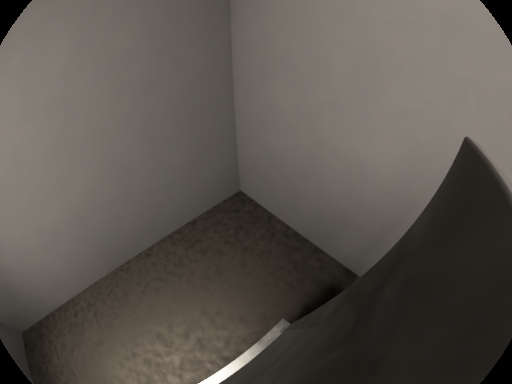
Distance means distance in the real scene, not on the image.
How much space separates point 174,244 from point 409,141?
68.02 inches

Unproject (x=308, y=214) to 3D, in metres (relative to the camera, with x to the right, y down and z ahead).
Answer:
(0.389, 0.167, 1.273)

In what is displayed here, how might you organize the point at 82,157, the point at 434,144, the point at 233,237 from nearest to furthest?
the point at 434,144 < the point at 82,157 < the point at 233,237

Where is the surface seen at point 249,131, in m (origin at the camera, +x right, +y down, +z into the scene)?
(-0.050, -0.465, 1.314)

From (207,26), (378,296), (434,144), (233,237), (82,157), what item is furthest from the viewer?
(233,237)

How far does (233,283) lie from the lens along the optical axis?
1.15 metres

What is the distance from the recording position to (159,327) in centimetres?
84.6

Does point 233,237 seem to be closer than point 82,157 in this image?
No

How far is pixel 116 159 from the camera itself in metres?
0.84

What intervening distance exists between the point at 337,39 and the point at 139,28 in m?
1.01

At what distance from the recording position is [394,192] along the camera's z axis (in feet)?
2.29

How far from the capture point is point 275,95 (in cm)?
96.4

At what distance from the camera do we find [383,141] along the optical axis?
639 mm

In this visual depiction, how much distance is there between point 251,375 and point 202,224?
4.888 ft

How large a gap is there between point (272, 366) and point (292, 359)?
0.160ft

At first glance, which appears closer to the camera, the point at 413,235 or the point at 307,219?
the point at 413,235

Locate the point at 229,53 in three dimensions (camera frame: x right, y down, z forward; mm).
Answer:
(-188, -984, 988)

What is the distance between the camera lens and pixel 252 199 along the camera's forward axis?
1.78 meters

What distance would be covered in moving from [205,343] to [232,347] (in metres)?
0.17

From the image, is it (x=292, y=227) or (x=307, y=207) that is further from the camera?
(x=292, y=227)

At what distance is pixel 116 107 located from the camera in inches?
27.38

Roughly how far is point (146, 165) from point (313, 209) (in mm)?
1188

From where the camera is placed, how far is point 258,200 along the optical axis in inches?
67.48
